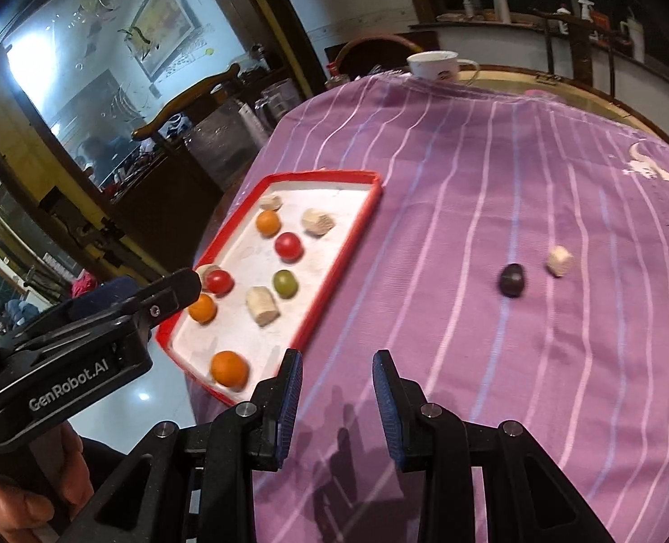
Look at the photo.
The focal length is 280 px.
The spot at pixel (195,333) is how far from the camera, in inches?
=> about 12.2 in
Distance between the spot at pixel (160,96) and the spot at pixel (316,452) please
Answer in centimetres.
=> about 155.6 cm
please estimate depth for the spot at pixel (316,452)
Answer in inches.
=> about 7.3 in
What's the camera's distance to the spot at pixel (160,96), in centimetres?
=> about 97.0 cm
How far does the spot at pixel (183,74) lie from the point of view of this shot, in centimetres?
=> about 99.4 cm
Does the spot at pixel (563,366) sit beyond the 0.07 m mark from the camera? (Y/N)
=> Y
